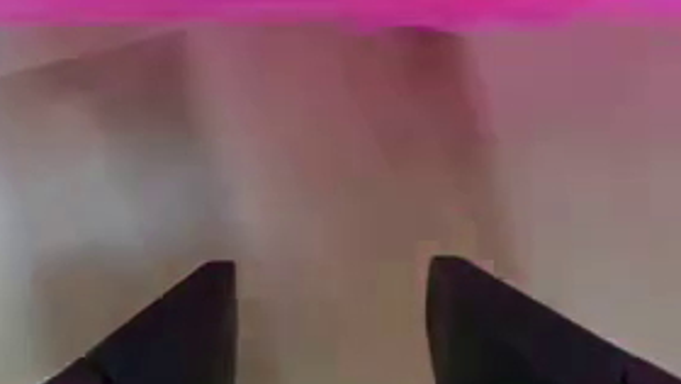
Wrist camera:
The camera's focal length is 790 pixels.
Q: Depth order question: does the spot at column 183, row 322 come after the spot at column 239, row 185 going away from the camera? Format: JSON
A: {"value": false}
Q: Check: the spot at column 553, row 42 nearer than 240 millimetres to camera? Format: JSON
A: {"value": true}
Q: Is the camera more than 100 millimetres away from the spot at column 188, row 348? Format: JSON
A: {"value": false}
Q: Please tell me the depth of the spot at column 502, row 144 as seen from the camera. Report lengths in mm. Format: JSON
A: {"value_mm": 135}
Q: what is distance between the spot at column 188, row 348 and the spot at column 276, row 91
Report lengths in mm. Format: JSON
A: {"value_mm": 65}
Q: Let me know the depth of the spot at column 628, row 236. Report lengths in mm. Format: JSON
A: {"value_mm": 136}
